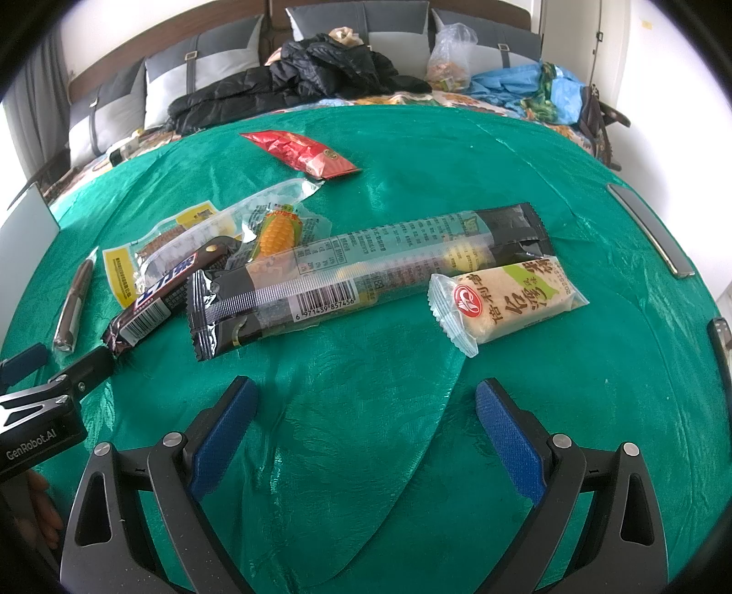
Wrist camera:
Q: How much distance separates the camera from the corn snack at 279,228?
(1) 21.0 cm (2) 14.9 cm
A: 2
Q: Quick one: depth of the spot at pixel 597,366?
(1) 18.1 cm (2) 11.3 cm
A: 2
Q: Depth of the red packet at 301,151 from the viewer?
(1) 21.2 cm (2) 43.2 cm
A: 1
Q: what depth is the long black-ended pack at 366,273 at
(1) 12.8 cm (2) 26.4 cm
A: 1
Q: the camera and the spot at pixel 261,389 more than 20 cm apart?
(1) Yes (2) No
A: 2
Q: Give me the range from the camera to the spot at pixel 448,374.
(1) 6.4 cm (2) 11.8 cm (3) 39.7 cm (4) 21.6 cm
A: 2
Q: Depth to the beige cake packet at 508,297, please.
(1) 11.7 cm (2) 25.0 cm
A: 1
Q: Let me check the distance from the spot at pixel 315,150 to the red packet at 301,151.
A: 1.3 cm
